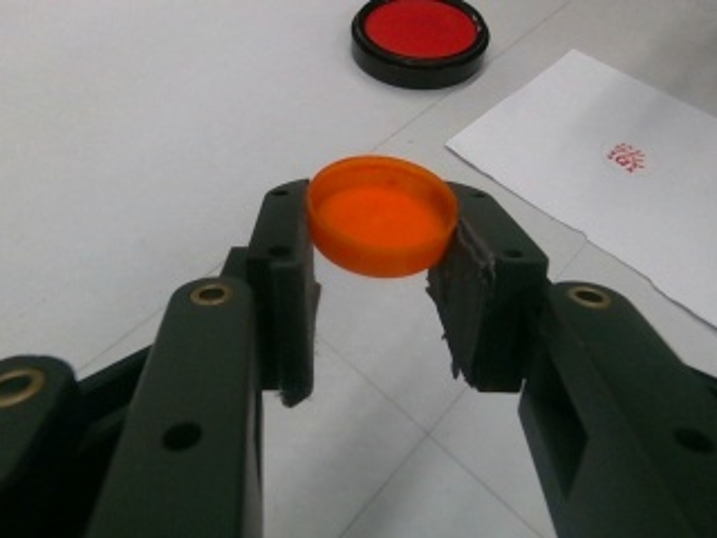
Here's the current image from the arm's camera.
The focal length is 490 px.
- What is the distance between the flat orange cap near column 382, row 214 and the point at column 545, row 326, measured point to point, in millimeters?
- about 31 millimeters
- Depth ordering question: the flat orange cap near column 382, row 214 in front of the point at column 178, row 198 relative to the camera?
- yep
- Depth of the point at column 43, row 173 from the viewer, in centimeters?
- about 19.8 centimeters
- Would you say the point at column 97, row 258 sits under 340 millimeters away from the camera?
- yep
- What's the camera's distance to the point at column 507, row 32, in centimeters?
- about 26.7 centimeters
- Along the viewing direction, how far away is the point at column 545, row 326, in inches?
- about 2.6 inches
